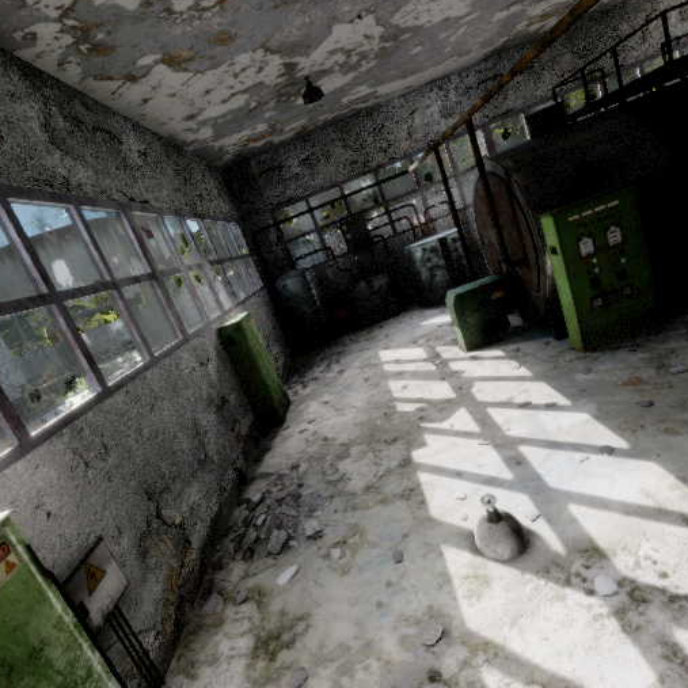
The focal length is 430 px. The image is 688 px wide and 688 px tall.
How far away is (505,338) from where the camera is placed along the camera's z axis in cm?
966

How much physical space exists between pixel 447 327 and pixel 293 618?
9011mm

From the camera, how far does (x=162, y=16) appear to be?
19.6 feet

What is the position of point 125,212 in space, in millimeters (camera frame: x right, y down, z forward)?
(-3564, -2131, 7059)

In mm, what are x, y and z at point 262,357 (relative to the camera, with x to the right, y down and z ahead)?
(-1881, 333, 9972)

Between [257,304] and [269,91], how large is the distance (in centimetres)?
567

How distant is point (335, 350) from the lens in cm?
1415

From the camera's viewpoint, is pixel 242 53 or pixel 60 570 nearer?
pixel 60 570

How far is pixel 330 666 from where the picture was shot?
146 inches

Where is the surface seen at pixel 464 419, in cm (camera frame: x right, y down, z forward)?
(192, 122, 692)

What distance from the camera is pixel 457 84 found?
14809 mm

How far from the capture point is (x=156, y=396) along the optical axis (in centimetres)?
590

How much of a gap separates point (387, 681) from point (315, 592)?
133 centimetres

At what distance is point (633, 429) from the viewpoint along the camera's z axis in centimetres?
526

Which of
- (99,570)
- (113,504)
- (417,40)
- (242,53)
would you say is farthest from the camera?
(417,40)

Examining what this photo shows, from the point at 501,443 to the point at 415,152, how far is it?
12.3 m

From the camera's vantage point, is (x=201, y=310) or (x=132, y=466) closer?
(x=132, y=466)

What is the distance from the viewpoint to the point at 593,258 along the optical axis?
7242 millimetres

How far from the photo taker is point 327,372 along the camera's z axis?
39.4ft

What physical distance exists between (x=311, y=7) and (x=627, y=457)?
26.5 ft

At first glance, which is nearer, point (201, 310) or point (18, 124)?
point (18, 124)

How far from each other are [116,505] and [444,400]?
5.41 metres

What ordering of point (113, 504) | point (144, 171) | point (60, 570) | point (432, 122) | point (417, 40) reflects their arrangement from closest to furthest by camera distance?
1. point (60, 570)
2. point (113, 504)
3. point (144, 171)
4. point (417, 40)
5. point (432, 122)
